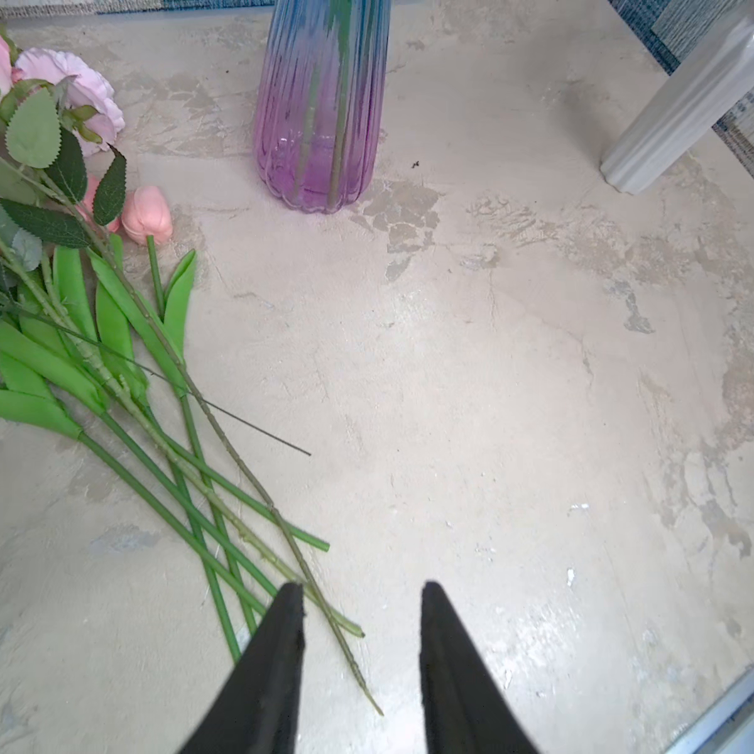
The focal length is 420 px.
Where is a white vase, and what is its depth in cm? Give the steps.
Location: (734, 56)
Edge pixels: (685, 59), (731, 106)
Apparent span = √((731 - 685)² + (106 - 59)²) = 66 px
Real span ≈ 5.7 cm
Distance from the camera = focal length · real span / apparent span = 420 · 5.7 / 66 = 36.3 cm
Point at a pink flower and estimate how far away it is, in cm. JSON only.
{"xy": [39, 64], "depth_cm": 29.3}
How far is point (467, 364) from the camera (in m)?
0.355
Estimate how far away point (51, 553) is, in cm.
24.8
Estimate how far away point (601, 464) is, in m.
0.347
